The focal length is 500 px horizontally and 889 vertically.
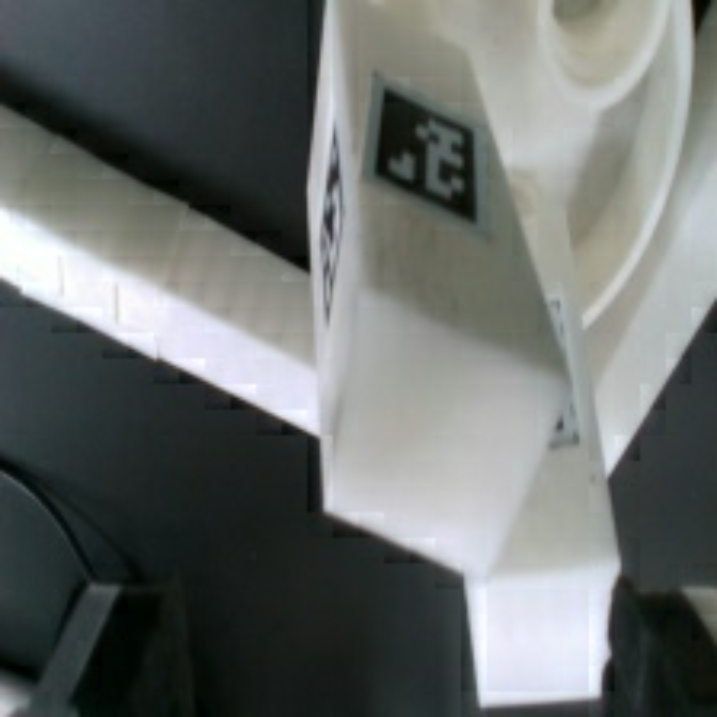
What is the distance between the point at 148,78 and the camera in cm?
18.3

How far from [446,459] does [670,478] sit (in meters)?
0.20

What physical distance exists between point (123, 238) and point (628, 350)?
178 millimetres

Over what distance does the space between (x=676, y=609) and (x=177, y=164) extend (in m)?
0.18

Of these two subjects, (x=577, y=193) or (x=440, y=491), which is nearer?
(x=440, y=491)

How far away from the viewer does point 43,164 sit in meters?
0.19

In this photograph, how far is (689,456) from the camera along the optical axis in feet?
0.75

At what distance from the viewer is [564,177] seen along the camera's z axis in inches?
6.76

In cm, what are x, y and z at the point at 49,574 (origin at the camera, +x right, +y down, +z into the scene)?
(-19.8, 7.9, 32.0)

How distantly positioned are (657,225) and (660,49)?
0.04m

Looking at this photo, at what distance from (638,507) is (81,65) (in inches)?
10.37

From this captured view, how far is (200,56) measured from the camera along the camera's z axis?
0.583 feet

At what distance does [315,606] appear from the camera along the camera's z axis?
0.31m

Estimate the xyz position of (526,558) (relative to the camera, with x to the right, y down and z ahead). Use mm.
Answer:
(39, 28, 120)

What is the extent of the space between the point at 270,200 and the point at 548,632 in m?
0.13

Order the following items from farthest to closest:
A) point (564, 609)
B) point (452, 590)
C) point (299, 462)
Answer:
point (452, 590), point (299, 462), point (564, 609)

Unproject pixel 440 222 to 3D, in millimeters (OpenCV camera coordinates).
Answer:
(14, -13, 91)

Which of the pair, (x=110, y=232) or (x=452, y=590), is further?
(x=452, y=590)

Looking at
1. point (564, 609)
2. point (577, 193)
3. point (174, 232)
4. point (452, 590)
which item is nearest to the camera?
point (564, 609)

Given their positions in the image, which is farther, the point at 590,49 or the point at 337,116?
the point at 590,49

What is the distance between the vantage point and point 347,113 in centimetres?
10.0

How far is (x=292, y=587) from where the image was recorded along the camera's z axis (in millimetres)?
301

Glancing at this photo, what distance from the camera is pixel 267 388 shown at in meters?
0.19
